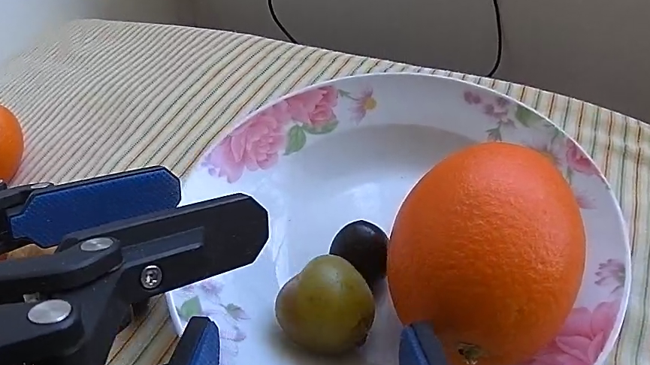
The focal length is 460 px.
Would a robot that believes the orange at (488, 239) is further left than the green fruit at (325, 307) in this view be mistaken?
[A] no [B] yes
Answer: B
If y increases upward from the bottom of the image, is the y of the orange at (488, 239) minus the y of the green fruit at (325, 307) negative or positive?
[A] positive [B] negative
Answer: A
